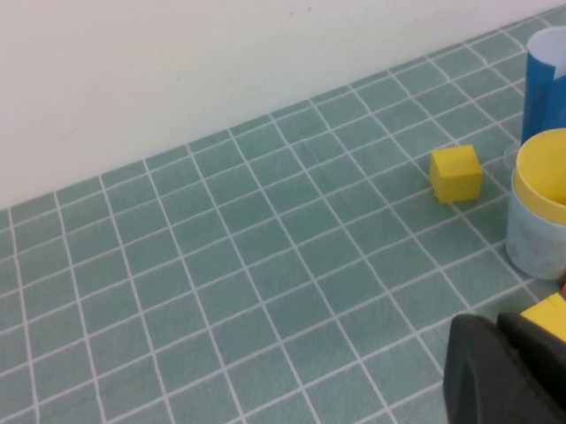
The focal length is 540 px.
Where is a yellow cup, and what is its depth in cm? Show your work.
Pixel: (539, 178)
Opposite edges: (539, 133), (539, 215)
Size in pixels = 215 - 133 = 82 px
True size ~ 6.1 cm
Depth = focal length * true size / size in pixels = 540 * 6.1 / 82 = 40.2 cm
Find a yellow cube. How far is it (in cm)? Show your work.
Pixel: (455, 165)
Opposite edges: (451, 147), (460, 200)
Size in pixels = sqrt((460 - 451)**2 + (200 - 147)**2) = 54 px
True size ~ 4.8 cm
Depth = focal length * true size / size in pixels = 540 * 4.8 / 54 = 48.0 cm
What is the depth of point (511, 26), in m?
0.66
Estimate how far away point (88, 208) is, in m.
0.56
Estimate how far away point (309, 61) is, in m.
0.59
